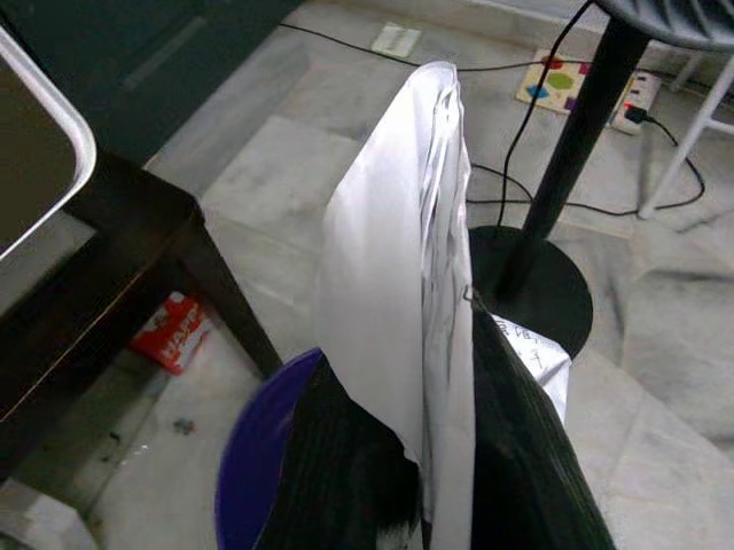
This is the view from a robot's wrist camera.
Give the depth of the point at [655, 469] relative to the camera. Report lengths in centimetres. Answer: 68.4 centimeters from the camera.
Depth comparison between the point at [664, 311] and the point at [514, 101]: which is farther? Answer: The point at [514, 101] is further.
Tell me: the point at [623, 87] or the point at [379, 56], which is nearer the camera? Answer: The closer one is the point at [623, 87].
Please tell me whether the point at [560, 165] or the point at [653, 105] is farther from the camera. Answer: the point at [653, 105]
